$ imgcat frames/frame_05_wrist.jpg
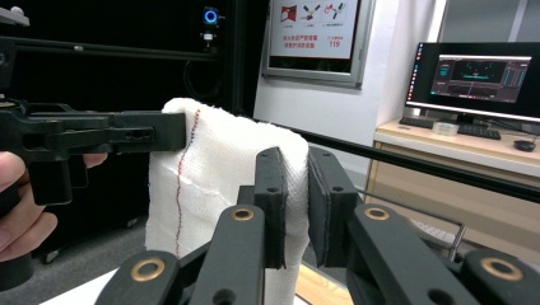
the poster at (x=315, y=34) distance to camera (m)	1.45
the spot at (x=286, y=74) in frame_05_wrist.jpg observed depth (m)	1.61
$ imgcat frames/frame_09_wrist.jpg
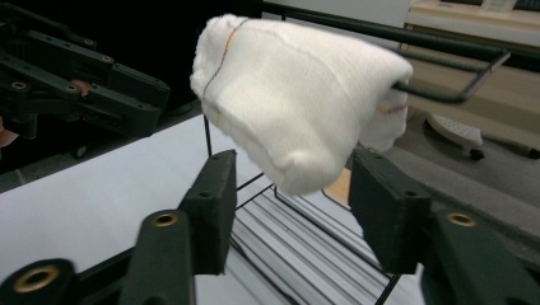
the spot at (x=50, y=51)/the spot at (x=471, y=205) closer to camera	spot at (x=50, y=51)
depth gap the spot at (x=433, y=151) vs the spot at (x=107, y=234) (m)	1.20
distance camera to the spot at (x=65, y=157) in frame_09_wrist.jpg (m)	1.47
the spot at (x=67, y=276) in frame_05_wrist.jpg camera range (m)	1.31
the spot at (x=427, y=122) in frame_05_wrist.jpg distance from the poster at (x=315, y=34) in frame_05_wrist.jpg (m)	0.74
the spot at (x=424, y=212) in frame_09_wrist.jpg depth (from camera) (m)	0.07
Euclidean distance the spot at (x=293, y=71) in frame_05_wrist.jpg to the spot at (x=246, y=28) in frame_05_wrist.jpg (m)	0.34
